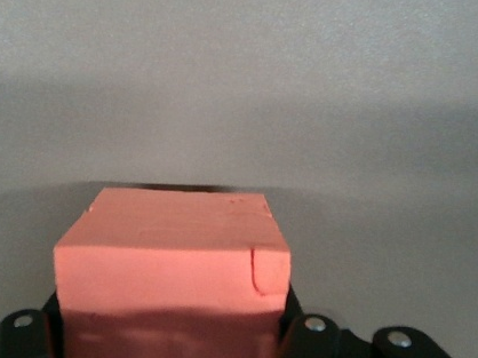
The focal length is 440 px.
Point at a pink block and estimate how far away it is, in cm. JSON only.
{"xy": [173, 278], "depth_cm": 11.5}
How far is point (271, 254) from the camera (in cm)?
11.6
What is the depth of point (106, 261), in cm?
11.4
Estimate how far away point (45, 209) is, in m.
0.190
